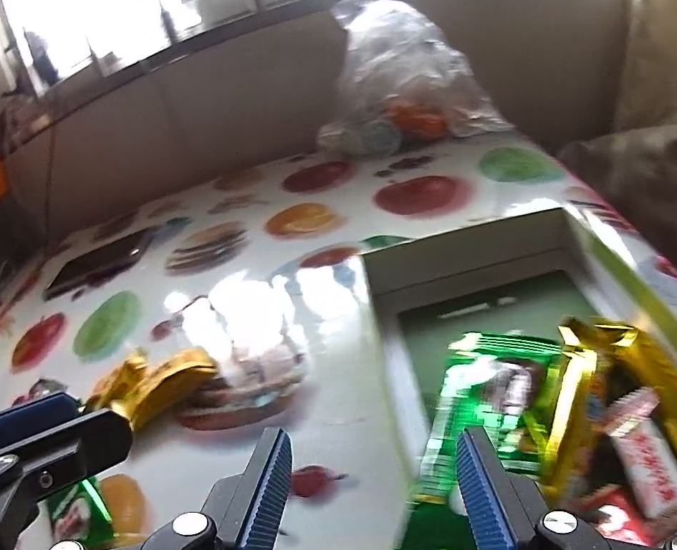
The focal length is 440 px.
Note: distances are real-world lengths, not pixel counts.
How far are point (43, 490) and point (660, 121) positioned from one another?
77.1 centimetres

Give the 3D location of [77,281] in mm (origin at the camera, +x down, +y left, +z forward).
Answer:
(-1, 333, 492)

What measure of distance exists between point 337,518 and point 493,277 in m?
0.183

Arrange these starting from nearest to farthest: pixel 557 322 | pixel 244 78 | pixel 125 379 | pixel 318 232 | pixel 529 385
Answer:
pixel 529 385 → pixel 557 322 → pixel 125 379 → pixel 318 232 → pixel 244 78

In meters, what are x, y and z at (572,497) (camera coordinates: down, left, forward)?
(0.083, -0.089, 0.135)

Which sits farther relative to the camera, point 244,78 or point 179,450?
point 244,78

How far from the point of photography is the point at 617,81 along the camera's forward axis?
566 mm

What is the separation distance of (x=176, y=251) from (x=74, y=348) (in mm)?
154

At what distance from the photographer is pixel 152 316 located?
368 mm

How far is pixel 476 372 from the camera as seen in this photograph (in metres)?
0.181

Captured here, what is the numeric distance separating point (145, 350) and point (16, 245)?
58.1 centimetres

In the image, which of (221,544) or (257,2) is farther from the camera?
(257,2)

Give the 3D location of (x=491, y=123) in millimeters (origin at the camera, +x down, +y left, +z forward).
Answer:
(-171, -165, 447)

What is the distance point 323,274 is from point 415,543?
0.784 ft

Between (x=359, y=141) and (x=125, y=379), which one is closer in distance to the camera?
(x=125, y=379)

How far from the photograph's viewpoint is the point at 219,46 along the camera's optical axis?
579 millimetres

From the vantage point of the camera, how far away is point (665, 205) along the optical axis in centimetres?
46.1

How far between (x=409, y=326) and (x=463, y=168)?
24.3 centimetres

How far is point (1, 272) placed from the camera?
2.030ft

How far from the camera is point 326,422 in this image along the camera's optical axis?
22.6 cm

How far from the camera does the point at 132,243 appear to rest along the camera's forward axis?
0.517 meters

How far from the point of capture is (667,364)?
159 mm

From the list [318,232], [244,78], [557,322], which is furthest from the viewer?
[244,78]
